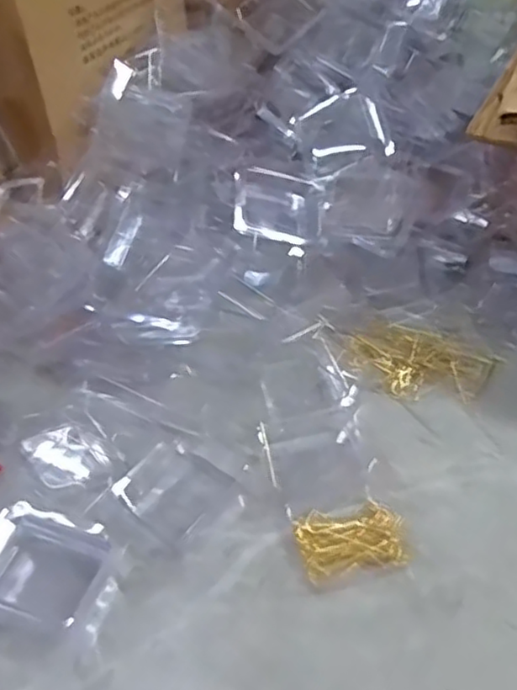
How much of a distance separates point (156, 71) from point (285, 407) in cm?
38.7

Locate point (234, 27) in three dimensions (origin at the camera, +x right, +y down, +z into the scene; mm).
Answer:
(-25, -342, 679)

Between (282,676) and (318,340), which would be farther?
(318,340)

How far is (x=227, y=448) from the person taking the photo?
512mm

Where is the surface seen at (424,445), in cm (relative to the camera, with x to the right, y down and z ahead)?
(12.6, 7.6, 50.6)

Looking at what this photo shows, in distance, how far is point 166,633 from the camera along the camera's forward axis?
16.23 inches

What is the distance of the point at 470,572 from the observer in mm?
432

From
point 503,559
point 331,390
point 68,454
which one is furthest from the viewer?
point 331,390

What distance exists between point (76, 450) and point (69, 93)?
360mm

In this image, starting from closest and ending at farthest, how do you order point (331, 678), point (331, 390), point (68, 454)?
1. point (331, 678)
2. point (68, 454)
3. point (331, 390)

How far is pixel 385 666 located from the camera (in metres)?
0.39

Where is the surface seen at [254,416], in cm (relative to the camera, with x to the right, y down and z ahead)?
(-0.4, 5.7, 53.8)

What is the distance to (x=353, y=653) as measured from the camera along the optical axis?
399 millimetres

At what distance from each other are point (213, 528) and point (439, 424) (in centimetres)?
19.7

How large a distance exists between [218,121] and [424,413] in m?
0.37

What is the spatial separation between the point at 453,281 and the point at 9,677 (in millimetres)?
476

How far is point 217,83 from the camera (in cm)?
68.7

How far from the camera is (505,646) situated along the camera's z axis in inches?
15.79

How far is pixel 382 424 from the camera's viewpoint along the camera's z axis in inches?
20.51

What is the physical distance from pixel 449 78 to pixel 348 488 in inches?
20.01

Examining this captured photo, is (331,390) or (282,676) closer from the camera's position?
(282,676)

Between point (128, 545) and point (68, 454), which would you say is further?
point (68, 454)

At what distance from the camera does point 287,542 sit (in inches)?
17.89
